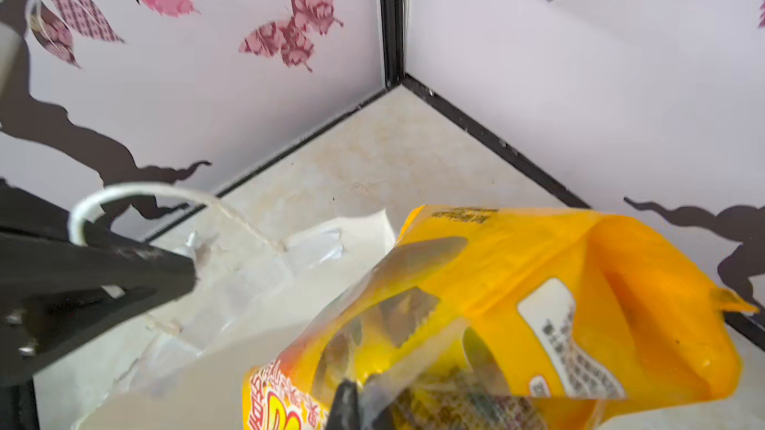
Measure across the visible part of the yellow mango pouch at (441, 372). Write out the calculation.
Actual span ~ 16.1 cm
Endpoints: (250, 372), (739, 372)
Span in pixels = 739 - 250 = 489 px
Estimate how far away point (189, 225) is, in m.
0.596
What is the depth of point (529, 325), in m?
0.106
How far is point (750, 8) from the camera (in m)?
0.331
